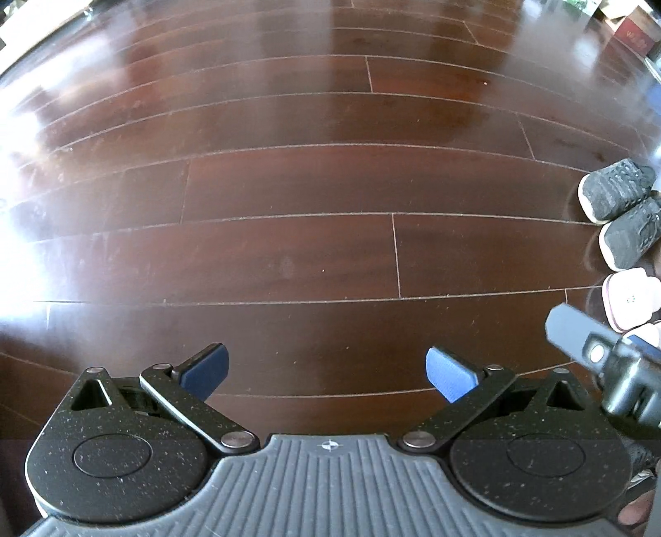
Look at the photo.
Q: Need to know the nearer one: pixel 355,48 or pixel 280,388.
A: Pixel 280,388
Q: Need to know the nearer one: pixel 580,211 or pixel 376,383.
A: Pixel 376,383
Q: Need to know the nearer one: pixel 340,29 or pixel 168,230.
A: Pixel 168,230
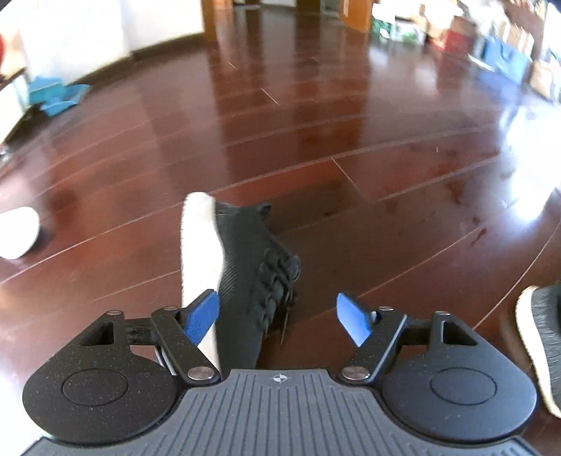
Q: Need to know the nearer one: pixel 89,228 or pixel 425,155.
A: Pixel 89,228
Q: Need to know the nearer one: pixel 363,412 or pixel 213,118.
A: Pixel 363,412
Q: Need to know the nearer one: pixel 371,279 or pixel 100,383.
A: Pixel 100,383
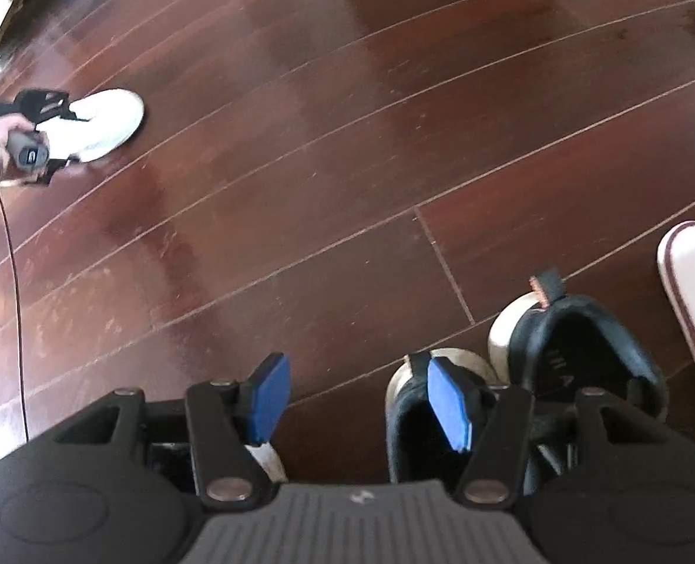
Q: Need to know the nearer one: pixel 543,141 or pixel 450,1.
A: Pixel 543,141
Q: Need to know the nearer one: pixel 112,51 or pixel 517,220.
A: Pixel 517,220
